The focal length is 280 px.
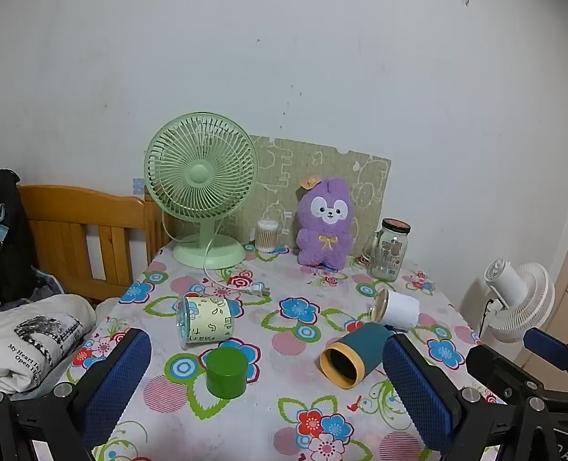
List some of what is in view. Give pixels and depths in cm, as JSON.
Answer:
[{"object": "pale green patterned cup", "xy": [205, 321], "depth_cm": 34.7}, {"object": "desk", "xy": [243, 443], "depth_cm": 23.2}]

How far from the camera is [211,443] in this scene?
0.223 m

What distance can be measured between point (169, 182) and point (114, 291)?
0.502 meters

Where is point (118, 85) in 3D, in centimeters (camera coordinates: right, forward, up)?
(-43.9, 59.0, 41.0)

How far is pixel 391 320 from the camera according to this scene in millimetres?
442

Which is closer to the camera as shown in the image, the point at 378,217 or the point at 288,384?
the point at 288,384

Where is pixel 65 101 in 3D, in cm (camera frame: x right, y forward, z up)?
(-64.1, 58.1, 40.6)

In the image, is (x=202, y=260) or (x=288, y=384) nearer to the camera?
(x=288, y=384)

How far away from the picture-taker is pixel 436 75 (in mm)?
624

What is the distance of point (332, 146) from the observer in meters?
0.692

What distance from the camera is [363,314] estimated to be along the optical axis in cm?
50.5

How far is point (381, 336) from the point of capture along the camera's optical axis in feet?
1.206

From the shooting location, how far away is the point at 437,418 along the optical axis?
6.0 centimetres

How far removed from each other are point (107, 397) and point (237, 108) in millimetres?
686

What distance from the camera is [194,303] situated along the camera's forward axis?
1.165ft

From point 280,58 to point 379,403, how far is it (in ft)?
2.418

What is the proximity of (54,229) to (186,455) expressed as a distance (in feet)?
2.691
